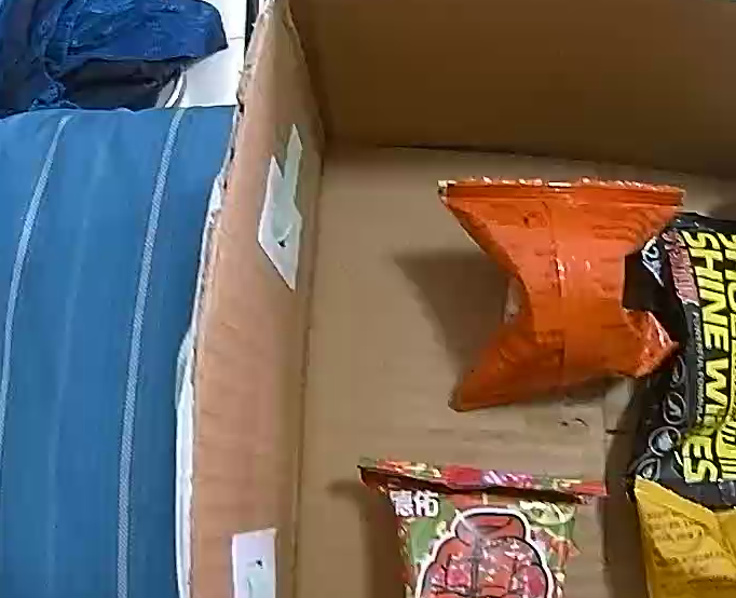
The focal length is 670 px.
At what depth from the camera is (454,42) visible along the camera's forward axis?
0.214 metres

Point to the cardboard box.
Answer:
[645, 67]

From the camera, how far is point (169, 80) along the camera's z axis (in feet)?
2.158

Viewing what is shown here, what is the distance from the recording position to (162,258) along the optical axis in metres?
0.285

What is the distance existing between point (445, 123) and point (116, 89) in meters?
0.492

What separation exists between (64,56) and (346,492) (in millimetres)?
577

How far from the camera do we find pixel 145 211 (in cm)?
29.3

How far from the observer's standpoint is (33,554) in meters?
0.248

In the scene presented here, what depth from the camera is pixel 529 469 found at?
239 mm

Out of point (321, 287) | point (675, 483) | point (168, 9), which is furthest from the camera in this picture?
point (168, 9)

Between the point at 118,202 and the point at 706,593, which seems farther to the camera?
the point at 118,202

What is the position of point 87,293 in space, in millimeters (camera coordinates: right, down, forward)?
(-127, -7, 283)

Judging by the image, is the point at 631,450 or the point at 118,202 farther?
the point at 118,202

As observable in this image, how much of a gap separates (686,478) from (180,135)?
266 millimetres

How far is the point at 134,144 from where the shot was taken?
305 millimetres

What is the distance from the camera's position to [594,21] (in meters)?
0.194

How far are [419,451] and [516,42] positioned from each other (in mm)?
153

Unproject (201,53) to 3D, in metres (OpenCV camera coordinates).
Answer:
(-0.180, -0.271, 0.669)
